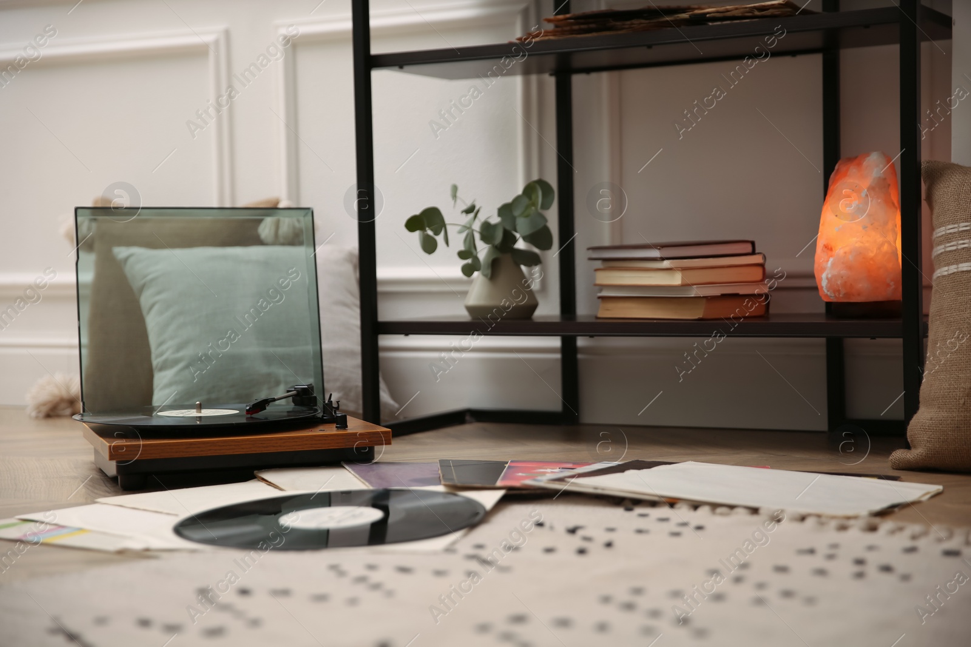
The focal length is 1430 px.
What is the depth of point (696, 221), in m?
2.26
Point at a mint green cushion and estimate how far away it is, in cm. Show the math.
Location: (223, 321)
Opposite edges: (115, 255), (317, 354)
Size in the image = √((317 − 115)² + (354 − 255)²) = 225 px
True size ≈ 32.0 cm
Distance = focal length × true size ÷ size in the image = 1430 × 32.0 ÷ 225 = 203.4 cm
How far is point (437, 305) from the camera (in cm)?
244.0
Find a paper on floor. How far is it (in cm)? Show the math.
Location: (763, 488)
Opposite edges: (577, 479), (938, 491)
Size in the image = √((938 − 577)² + (491 − 479)²) = 361 px
True size ≈ 40.4 cm
Distance = focal length × true size ÷ size in the image = 1430 × 40.4 ÷ 361 = 160.0 cm
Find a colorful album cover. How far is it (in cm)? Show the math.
Location: (533, 472)
Opposite edges: (496, 482), (588, 461)
Size in the image = √((588 − 496)² + (482 − 461)²) = 94 px
True size ≈ 11.3 cm
Distance = focal length × true size ÷ size in the image = 1430 × 11.3 ÷ 94 = 171.9 cm
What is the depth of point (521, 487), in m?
1.60
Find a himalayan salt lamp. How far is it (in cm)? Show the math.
Location: (859, 234)
Opposite edges: (857, 313), (865, 154)
Size in the image = √((865 − 857)² + (313 − 154)²) = 159 px
True size ≈ 21.5 cm
Distance = focal length × true size ÷ size in the image = 1430 × 21.5 ÷ 159 = 193.4 cm
